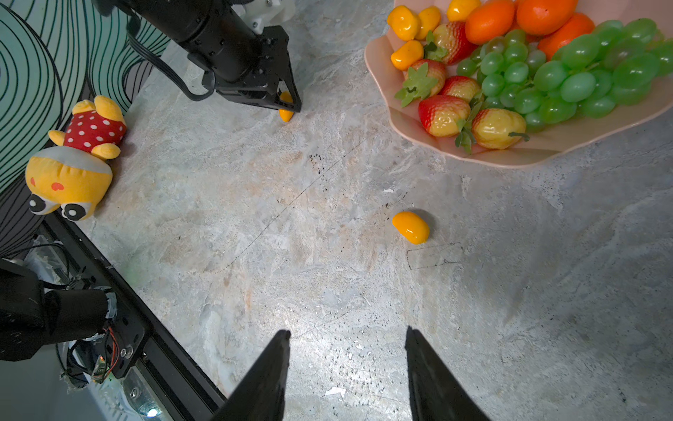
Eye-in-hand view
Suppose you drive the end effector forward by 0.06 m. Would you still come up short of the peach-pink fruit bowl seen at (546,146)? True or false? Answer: true
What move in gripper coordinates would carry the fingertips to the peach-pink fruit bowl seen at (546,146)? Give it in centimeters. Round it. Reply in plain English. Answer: The TCP reaches the peach-pink fruit bowl seen at (546,146) after a tool-frame translation of 17 cm right, 4 cm up and 14 cm forward.
